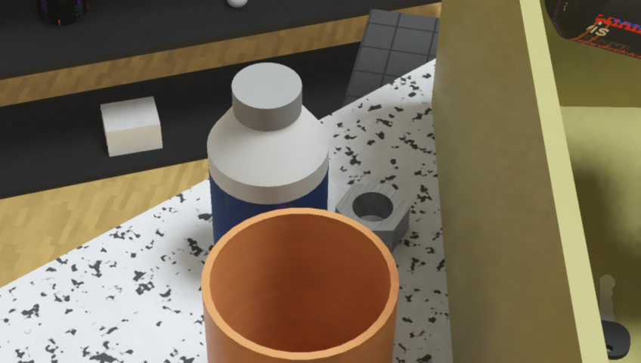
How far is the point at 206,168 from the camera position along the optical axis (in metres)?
1.82

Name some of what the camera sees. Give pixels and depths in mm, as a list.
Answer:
- nut (379, 206): 623 mm

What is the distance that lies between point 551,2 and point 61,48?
3.966 feet

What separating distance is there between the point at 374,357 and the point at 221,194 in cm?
13.2

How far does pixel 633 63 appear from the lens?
66.3cm

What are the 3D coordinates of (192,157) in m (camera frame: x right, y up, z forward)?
(-0.188, 0.035, 1.819)

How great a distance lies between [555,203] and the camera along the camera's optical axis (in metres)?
0.33

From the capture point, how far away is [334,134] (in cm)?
67.1

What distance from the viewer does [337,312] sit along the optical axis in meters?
0.52

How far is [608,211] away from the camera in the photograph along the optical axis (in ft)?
2.06

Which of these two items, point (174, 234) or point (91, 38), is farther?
point (91, 38)

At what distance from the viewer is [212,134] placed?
0.55 metres

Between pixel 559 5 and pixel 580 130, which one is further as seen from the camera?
pixel 580 130

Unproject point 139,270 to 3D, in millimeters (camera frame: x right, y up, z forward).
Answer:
(-88, -43, 601)

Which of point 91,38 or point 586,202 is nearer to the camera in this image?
point 586,202

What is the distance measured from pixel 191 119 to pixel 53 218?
267 mm

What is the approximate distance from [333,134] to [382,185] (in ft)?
0.20

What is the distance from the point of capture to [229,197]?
547mm
